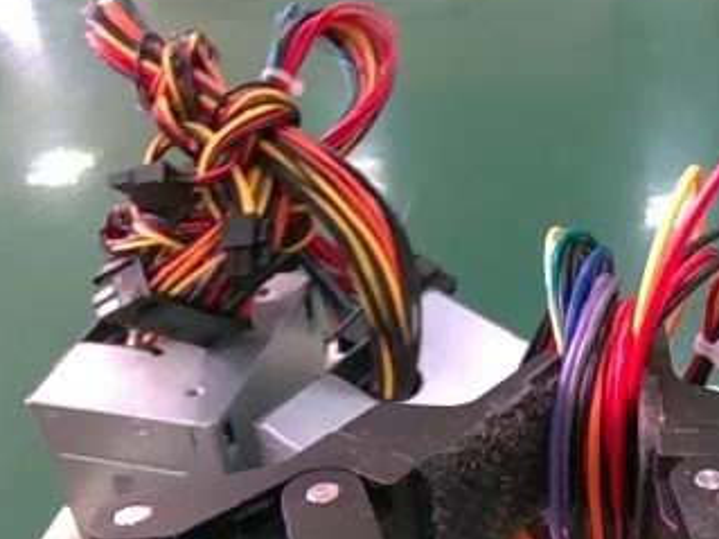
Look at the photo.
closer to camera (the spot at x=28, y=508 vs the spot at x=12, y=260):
spot at x=28, y=508
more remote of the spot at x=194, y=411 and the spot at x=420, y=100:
spot at x=420, y=100
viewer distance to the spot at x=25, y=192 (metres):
2.19
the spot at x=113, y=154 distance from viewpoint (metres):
2.26
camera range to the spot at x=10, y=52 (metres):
2.68
